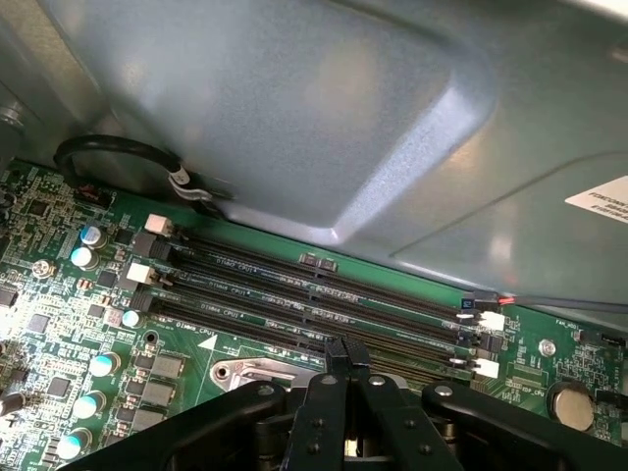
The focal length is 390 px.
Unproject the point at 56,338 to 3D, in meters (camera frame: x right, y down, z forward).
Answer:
(-0.102, 0.039, 0.152)

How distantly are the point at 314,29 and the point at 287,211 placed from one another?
0.100m

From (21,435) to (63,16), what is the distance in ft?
0.484

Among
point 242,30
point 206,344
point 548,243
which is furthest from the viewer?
point 206,344

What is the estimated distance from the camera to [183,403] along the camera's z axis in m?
0.154

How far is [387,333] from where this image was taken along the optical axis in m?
0.171

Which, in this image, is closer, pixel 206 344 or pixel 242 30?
pixel 242 30

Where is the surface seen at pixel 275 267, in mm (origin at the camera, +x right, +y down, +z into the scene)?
(-17, 12, 170)

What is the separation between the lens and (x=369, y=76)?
0.071 meters

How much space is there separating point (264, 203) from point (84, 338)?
9.0cm

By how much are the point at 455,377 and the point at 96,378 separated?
5.88 inches

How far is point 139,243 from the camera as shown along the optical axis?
0.160 metres

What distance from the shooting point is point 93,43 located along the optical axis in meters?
0.082

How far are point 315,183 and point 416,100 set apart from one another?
56mm

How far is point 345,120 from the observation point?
8.7 centimetres

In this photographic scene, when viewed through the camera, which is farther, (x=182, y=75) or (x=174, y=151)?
(x=174, y=151)

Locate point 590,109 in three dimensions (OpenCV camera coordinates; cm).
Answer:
(4.3, -2.0, 5.9)

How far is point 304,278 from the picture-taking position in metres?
0.171

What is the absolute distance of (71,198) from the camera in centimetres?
16.5

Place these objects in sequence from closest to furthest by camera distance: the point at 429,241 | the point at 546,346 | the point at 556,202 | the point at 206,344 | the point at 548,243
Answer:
1. the point at 556,202
2. the point at 548,243
3. the point at 429,241
4. the point at 206,344
5. the point at 546,346

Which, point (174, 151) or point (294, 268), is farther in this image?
point (294, 268)

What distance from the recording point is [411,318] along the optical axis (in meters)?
0.175

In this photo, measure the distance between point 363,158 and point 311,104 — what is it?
0.023 m
